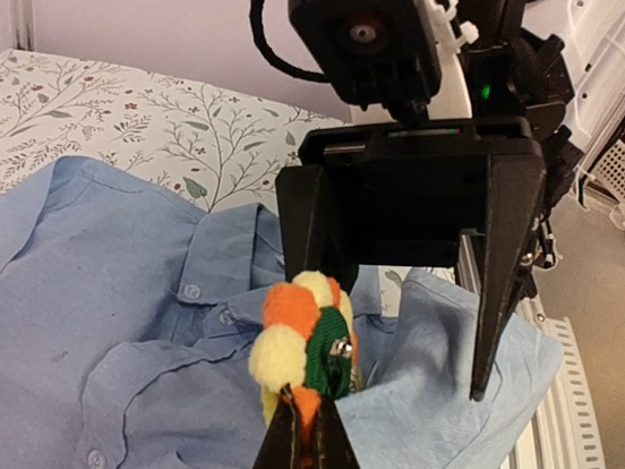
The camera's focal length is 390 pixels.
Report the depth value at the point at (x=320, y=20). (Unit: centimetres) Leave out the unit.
9.5
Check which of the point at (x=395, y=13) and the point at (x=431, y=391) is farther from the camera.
point at (x=431, y=391)
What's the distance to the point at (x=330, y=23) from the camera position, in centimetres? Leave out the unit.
9.6
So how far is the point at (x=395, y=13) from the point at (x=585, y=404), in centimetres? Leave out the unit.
37.2
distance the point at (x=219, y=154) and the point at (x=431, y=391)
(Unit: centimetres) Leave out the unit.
33.0
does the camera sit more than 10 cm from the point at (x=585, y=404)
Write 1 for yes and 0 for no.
1
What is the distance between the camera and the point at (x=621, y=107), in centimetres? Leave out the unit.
46.8
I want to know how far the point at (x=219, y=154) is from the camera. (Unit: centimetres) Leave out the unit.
38.8
